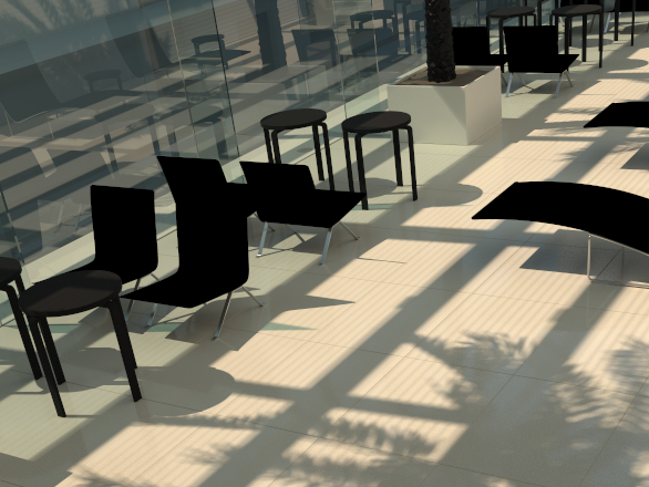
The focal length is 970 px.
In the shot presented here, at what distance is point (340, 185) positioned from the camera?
10.7 metres

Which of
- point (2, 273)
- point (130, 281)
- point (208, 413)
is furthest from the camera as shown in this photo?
point (130, 281)

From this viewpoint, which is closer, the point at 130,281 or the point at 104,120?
the point at 130,281

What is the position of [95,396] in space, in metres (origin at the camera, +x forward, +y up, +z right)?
(6.78, -1.07, -1.61)

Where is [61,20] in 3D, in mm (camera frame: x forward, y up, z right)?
(8630, 1774, -2152)

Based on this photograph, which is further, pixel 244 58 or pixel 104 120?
pixel 244 58

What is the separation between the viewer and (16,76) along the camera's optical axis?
8256mm

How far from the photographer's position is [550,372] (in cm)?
630

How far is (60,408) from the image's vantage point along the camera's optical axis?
653 centimetres

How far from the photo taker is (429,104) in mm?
11602

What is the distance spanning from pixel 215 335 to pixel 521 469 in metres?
2.96

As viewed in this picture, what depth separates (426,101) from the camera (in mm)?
11607

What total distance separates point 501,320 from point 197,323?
7.84ft

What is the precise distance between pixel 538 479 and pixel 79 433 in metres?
3.03

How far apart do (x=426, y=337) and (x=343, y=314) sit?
81cm

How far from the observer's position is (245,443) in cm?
594

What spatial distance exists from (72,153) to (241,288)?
2152 mm

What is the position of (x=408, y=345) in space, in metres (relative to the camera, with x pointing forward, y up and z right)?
(6.92, -0.72, 0.60)

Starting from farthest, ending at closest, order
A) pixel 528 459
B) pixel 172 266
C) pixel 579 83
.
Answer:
pixel 579 83, pixel 172 266, pixel 528 459

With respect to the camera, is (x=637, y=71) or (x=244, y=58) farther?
(x=637, y=71)

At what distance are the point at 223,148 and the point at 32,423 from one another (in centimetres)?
416

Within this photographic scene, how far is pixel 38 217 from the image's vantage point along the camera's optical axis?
27.8 ft

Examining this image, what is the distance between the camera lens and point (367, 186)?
1054 cm
